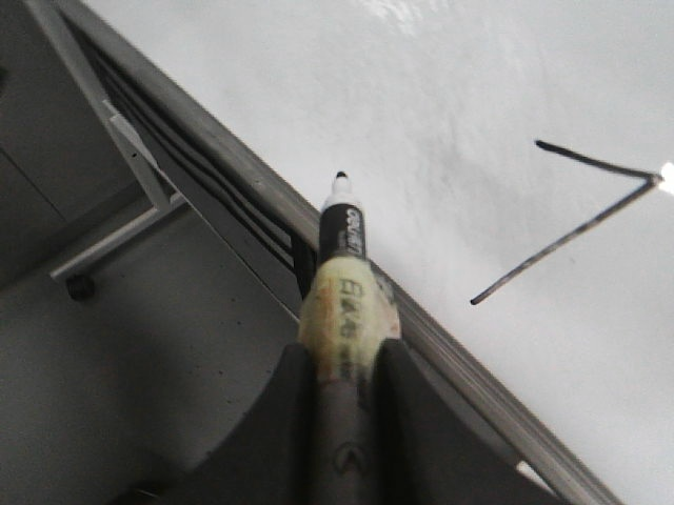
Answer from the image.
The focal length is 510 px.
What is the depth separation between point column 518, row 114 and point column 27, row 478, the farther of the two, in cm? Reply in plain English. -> Just about 79.6 cm.
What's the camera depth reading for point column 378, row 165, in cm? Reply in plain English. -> I'd estimate 27.2 cm.
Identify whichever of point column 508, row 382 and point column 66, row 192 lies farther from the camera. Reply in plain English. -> point column 66, row 192
